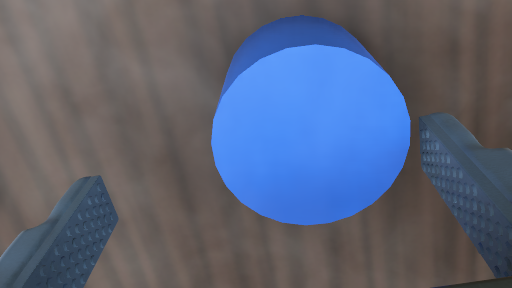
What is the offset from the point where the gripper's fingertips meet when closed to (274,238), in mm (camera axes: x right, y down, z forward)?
(8, 36, 55)

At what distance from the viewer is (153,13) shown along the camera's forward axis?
164mm

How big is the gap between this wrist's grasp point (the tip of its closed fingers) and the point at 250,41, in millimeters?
46

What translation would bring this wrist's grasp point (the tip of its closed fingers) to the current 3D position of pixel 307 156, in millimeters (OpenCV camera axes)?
(15, -6, -20)

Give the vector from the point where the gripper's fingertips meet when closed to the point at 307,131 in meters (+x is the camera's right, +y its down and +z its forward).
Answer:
(0.014, -0.013, -0.024)

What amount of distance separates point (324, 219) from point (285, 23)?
0.069 m

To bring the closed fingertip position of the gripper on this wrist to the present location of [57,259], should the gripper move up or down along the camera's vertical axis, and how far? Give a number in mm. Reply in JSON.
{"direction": "down", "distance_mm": 23}

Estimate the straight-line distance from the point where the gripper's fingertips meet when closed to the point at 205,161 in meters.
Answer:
0.045

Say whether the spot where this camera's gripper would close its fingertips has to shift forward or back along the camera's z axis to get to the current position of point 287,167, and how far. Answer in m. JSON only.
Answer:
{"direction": "back", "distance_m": 0.018}

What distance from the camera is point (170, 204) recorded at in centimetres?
20.1

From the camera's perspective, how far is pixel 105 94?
0.585 ft

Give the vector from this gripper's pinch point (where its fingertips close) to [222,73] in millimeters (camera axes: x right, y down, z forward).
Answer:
(-14, -38, 21)

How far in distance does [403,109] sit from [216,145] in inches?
2.21

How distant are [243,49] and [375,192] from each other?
0.217 feet

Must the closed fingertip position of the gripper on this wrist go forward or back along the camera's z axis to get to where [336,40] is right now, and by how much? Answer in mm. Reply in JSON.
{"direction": "back", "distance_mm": 26}

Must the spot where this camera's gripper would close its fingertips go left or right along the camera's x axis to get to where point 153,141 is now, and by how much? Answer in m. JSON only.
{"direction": "left", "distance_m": 0.045}

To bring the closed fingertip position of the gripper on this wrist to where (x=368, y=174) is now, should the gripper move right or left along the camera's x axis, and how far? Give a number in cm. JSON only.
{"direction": "right", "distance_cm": 3.4}

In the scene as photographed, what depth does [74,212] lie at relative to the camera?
133mm

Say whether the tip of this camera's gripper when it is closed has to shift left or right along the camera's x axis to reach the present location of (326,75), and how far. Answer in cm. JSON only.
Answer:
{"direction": "right", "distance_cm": 1.9}

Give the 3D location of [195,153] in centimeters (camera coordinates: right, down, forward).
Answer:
(-2.7, 0.4, 18.9)
